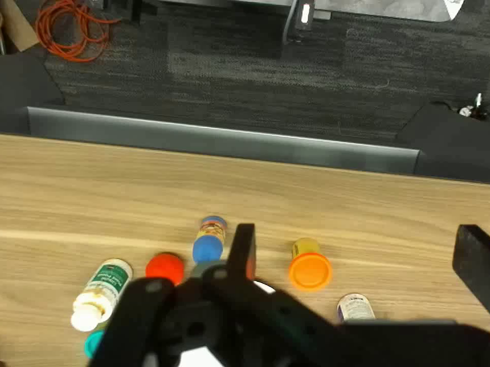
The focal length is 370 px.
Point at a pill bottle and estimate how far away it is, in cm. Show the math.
Pixel: (356, 307)
Opposite edges: (337, 309), (370, 305)
Size in the image = √((370 - 337)² + (309 - 305)²) = 33 px
Real size ≈ 4.7 cm
Depth = focal length × real size / size in the image = 370 × 4.7 / 33 = 52.7 cm
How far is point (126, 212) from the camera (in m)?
0.46
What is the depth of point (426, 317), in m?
0.55
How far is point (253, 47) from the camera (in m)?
1.31
